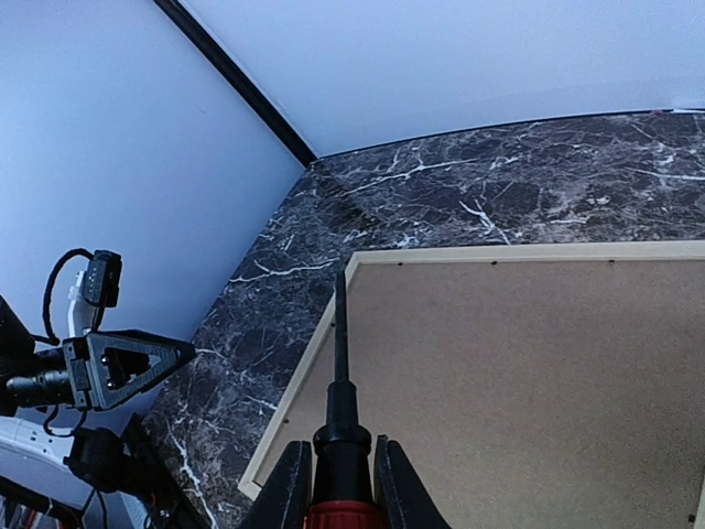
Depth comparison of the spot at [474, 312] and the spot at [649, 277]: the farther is the spot at [474, 312].
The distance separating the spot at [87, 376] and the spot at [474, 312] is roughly 359 mm.
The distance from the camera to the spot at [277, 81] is 750 mm.
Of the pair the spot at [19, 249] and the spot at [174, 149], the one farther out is the spot at [174, 149].
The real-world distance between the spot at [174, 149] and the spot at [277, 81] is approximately 265 mm.
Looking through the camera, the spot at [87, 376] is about 258 mm away.
